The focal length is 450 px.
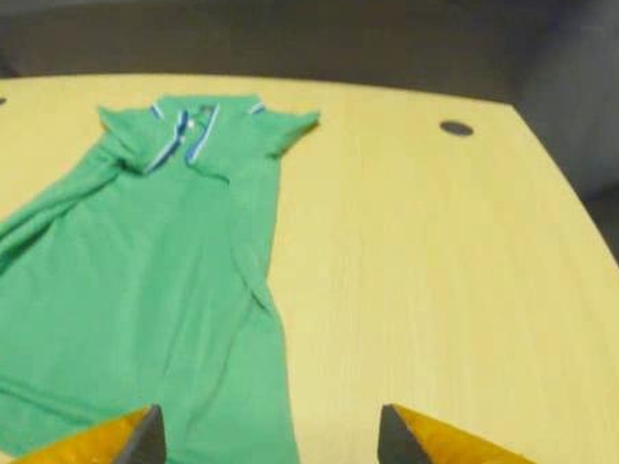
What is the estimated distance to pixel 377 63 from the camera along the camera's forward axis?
0.686 metres

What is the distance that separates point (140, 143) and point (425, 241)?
35.6cm

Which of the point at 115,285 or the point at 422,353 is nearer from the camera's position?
the point at 422,353

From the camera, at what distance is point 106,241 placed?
0.373 m

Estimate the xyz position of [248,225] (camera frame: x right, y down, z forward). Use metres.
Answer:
(-0.057, -0.007, 0.407)

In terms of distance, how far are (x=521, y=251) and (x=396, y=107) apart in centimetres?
36.6

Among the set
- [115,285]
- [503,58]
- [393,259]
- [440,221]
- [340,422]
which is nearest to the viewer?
[340,422]

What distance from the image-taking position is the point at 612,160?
0.636m

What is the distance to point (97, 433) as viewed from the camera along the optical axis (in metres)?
0.111

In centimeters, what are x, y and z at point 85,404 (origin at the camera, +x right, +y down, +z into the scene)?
(-14.8, 13.3, 24.6)

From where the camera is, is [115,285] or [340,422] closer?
[340,422]

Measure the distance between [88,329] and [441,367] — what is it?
26.5 centimetres

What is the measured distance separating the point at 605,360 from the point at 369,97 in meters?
0.560

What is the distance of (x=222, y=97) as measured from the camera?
635 mm

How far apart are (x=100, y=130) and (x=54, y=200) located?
0.666 ft

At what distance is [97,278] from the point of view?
337mm

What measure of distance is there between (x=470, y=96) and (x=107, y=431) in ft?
2.537

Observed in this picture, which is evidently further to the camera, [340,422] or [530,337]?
[530,337]

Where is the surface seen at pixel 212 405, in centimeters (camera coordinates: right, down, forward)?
(-6.1, 12.9, 26.0)

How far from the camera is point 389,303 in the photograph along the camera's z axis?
1.126ft

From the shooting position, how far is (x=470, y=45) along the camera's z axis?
24.78 inches

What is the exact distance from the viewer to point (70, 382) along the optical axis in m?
0.257

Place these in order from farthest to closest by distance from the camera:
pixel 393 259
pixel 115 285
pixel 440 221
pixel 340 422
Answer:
1. pixel 440 221
2. pixel 393 259
3. pixel 115 285
4. pixel 340 422
